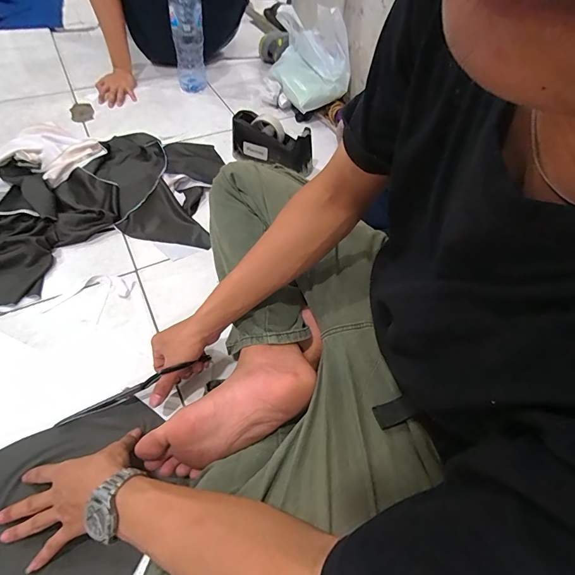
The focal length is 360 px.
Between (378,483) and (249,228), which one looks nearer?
(378,483)

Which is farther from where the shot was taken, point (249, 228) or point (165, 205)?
point (165, 205)

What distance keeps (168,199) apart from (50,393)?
43.2 centimetres

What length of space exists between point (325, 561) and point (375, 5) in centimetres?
109.1

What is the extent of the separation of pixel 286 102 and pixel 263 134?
0.281 meters

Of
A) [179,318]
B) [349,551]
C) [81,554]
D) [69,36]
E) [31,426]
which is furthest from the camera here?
[69,36]

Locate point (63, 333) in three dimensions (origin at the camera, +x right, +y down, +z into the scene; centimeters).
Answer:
(-37.3, 7.7, 60.5)

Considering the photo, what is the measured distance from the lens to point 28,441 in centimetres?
50.1

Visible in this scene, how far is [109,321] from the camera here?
0.623 metres

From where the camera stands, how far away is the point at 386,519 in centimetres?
25.8

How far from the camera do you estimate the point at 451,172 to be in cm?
27.4

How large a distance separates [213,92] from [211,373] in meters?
0.930

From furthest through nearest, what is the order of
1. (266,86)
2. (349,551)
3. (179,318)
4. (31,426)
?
1. (266,86)
2. (179,318)
3. (31,426)
4. (349,551)

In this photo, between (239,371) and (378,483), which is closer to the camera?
(378,483)

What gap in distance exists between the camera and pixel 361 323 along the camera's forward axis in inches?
19.11

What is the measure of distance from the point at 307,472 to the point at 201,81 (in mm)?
1154

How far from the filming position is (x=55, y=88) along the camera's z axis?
1.105 m

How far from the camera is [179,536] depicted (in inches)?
12.34

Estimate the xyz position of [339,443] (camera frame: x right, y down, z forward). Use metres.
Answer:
(0.057, 0.171, 0.398)

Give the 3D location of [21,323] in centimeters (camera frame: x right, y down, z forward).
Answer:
(-44.8, 6.1, 61.1)

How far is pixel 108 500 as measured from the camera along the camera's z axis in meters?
0.355

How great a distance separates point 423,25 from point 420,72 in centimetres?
2.9

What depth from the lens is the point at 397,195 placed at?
1.224 feet
